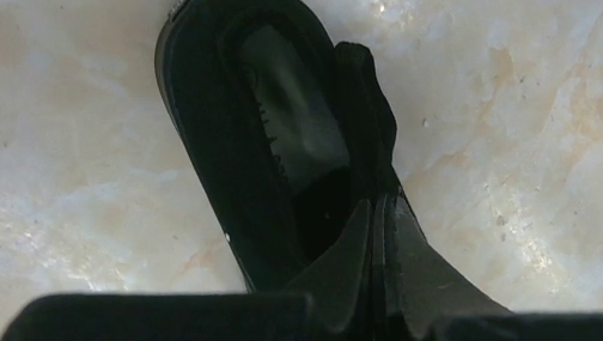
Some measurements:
What distance is pixel (6, 87) from the camera at?
approx. 200 millimetres
Please tell me the depth of pixel (13, 103) as seen from the camera.
approx. 202 millimetres
What's the straight distance from pixel (462, 251) over to pixel (183, 175)?
approx. 161 millimetres
i need the depth for pixel (183, 175)
approx. 229 millimetres
Depth estimate for pixel (102, 255), please.
approx. 234 millimetres
Which is the closer of the two, pixel (119, 272) or pixel (285, 144)?
pixel (285, 144)
i need the depth for pixel (462, 251)
approx. 291 millimetres
Not the pixel distance, the real one: how far is pixel (102, 255) from pixel (119, 272)?
approx. 11 millimetres
